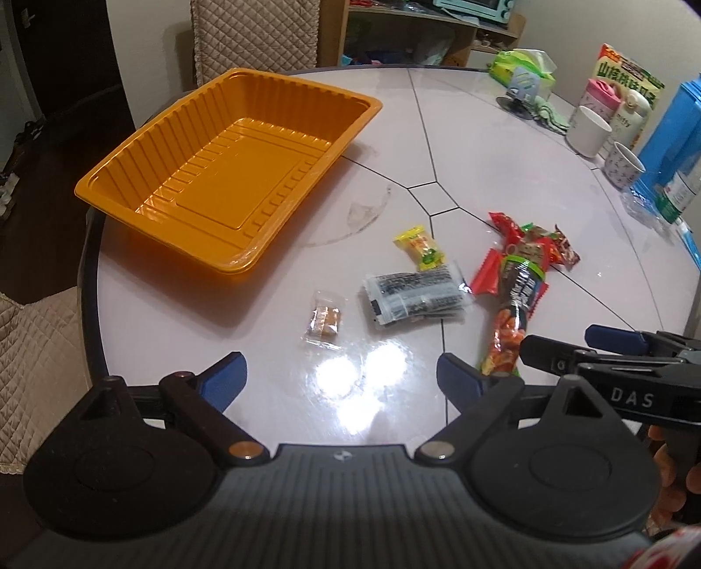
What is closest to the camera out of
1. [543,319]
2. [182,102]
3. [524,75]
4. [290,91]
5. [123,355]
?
[123,355]

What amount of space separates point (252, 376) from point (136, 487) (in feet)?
0.629

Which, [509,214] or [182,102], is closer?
[182,102]

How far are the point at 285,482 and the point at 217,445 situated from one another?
20mm

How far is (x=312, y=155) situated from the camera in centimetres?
36.2

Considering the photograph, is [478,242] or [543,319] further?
[478,242]

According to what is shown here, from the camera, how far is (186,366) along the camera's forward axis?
0.224 meters

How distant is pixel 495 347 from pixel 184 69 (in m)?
1.407

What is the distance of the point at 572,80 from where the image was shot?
922 mm

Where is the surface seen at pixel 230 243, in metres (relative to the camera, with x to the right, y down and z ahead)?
(-0.102, -0.030, 0.284)

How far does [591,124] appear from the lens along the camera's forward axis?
1.435 feet

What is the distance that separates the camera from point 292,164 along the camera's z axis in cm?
35.1

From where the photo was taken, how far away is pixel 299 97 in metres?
0.357

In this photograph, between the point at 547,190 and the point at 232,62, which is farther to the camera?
the point at 232,62

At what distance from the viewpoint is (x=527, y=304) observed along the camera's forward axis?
251 millimetres

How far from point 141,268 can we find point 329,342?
188mm

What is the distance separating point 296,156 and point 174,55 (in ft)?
3.657

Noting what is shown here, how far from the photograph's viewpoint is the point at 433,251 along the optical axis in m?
0.291

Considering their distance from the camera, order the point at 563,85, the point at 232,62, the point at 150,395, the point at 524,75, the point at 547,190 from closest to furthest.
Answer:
the point at 150,395, the point at 547,190, the point at 524,75, the point at 232,62, the point at 563,85

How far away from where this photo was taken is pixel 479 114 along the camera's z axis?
50.1cm

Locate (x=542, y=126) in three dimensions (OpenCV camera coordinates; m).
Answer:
(0.416, -0.313, 0.534)

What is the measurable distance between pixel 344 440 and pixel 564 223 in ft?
1.285

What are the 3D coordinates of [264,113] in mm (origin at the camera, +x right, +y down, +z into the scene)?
(-103, -217, 386)
